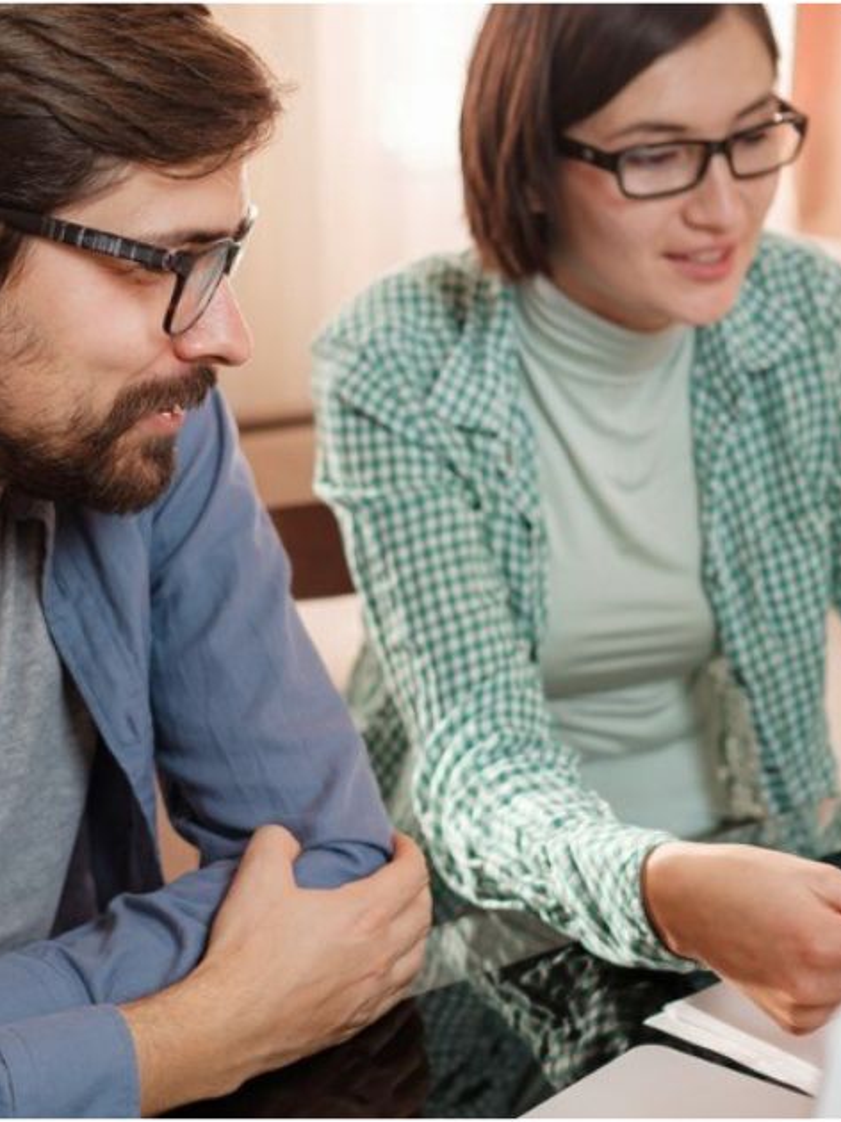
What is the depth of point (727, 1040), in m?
1.037
